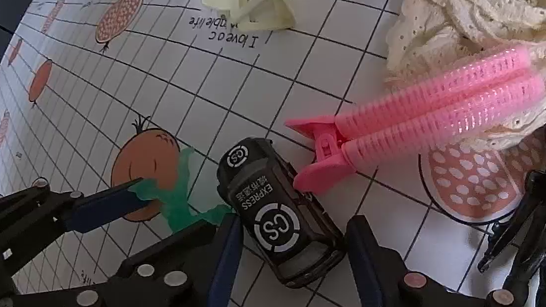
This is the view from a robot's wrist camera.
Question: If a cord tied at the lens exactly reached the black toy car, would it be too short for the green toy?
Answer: Yes.

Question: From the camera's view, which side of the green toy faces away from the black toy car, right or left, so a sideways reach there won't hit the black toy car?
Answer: Left.

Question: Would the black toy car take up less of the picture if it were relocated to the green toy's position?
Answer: Yes.

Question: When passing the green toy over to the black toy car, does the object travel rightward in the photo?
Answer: Yes.

